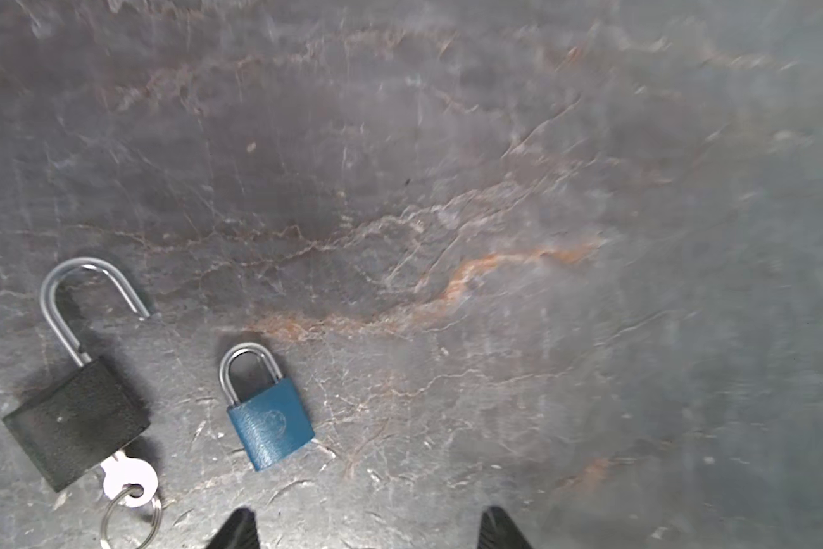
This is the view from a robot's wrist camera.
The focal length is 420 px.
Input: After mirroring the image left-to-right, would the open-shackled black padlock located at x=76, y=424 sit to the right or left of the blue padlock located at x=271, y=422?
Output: right
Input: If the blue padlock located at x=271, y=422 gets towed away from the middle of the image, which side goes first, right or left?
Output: left
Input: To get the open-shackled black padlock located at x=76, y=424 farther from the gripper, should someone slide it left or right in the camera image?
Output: left
